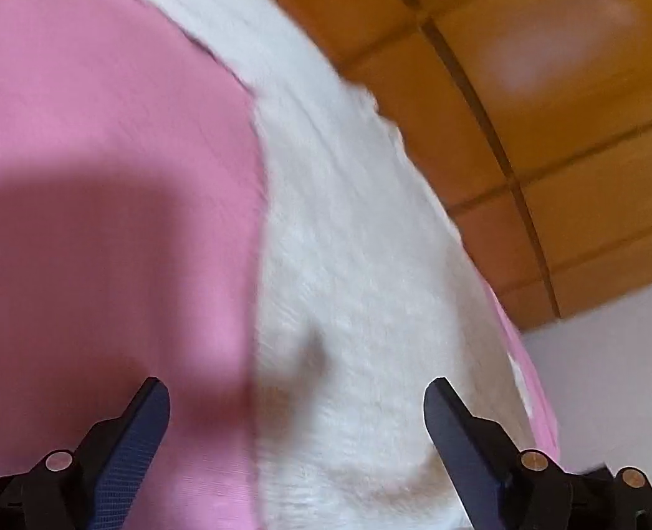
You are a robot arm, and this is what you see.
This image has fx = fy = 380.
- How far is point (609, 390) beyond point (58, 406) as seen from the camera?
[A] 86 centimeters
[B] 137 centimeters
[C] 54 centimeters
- [A] 86 centimeters
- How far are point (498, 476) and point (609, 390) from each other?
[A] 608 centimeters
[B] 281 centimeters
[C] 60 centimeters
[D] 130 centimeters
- [D] 130 centimeters
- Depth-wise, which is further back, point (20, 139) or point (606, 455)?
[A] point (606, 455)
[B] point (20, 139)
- [A] point (606, 455)
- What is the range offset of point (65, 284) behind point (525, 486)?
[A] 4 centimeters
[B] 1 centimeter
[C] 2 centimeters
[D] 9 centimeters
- [A] 4 centimeters
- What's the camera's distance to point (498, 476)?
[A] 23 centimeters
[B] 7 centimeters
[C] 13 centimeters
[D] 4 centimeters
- [B] 7 centimeters
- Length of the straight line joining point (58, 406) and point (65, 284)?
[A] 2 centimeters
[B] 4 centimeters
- [B] 4 centimeters
